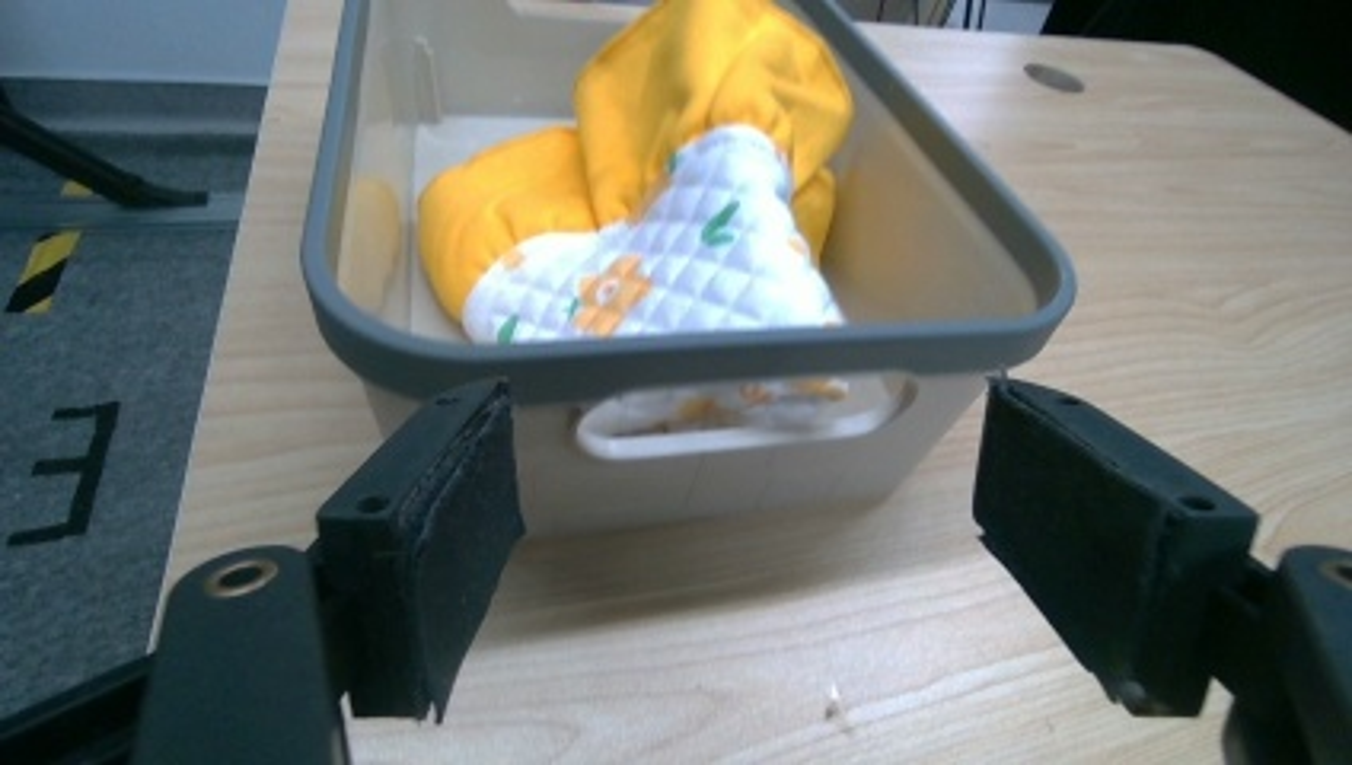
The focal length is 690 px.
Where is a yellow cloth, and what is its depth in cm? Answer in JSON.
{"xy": [715, 62], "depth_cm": 22.0}
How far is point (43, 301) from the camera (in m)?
0.992
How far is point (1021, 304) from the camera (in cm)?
20.0
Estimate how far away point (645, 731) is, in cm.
17.9
